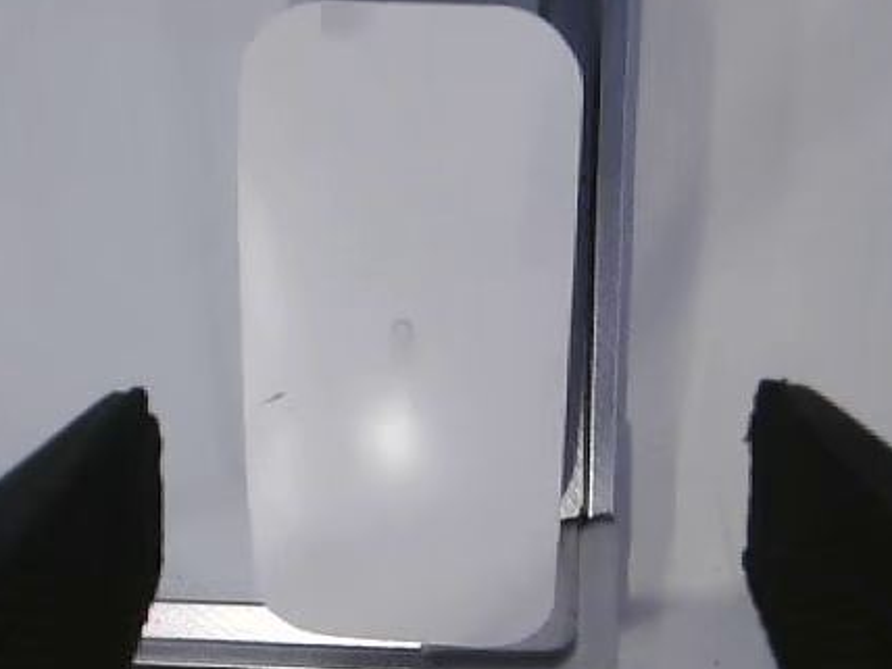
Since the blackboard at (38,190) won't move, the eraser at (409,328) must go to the left in the image to meet it.
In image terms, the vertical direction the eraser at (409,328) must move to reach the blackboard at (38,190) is up.
